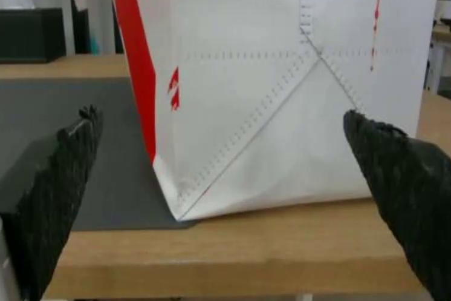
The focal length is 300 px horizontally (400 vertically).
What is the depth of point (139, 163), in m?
0.29
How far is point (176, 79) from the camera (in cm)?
19.7
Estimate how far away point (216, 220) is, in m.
0.22
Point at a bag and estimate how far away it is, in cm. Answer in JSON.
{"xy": [274, 16], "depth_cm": 19.0}
